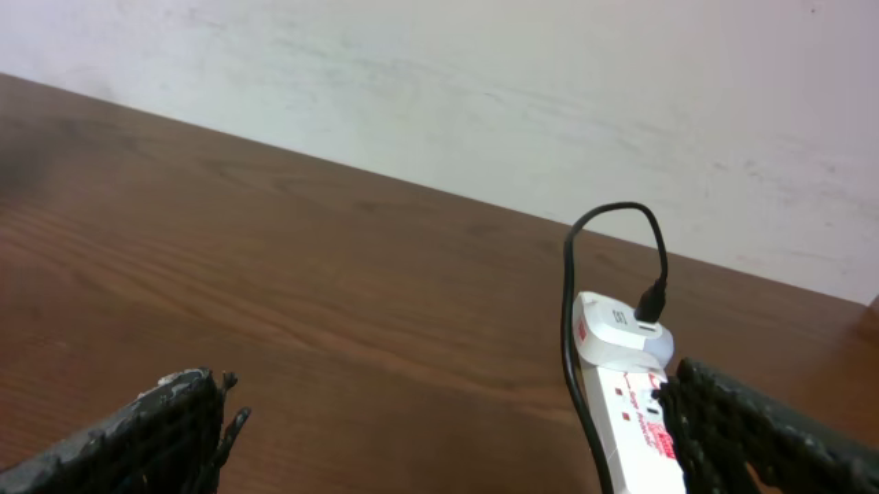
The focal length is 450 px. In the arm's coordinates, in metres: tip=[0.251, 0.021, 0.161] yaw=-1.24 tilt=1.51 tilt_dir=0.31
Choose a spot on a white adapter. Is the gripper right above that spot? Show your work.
White adapter: at (614, 327)
Where the gripper would land: below the image
Error right in the image ≈ 0.157 m
Error up in the image ≈ 0.197 m
Image right, in the arm's axes = (cos(yaw), sin(yaw)) = (cos(-1.24), sin(-1.24)) = (0.325, -0.946)
Image up, in the arm's axes = (-sin(yaw), cos(yaw)) = (0.946, 0.325)
Move = error right × image right + error up × image up = 0.157 × (0.325, -0.946) + 0.197 × (0.946, 0.325) = (0.237, -0.084) m
New position = tip + move = (0.251, 0.021) + (0.237, -0.084) = (0.488, -0.063) m
Length of the move = √(0.237² + (-0.084)²) = 0.251 m
Lined up (within 0.02 m)? 0.251 ≥ 0.02, so no
